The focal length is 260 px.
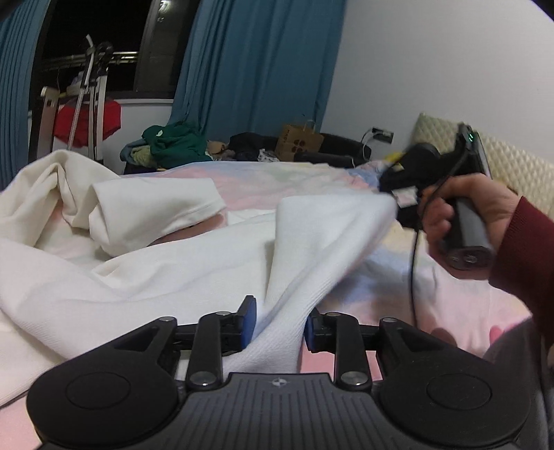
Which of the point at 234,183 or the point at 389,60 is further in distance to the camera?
the point at 389,60

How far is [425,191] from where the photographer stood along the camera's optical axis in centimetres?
28.4

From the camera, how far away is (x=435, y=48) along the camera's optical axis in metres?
1.231

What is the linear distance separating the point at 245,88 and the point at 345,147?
36.04 inches

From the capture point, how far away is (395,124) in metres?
1.713

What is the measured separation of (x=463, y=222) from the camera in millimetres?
203

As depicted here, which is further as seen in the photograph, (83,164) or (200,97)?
(200,97)

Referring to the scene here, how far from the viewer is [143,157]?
4.227ft

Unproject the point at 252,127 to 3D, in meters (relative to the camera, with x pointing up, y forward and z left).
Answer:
(0.924, 1.933, 0.231)

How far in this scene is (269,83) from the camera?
181.5 cm

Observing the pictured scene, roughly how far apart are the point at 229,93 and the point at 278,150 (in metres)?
0.614

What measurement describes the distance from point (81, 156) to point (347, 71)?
2.350 m

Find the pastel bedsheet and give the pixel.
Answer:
(450, 291)

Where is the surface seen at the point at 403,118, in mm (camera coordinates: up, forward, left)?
(936, 1639, -930)

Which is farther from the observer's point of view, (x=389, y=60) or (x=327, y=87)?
(x=327, y=87)

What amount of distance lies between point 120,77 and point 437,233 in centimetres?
218.7

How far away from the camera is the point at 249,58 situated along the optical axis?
162.1cm

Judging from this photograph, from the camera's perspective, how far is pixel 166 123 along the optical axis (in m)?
1.588
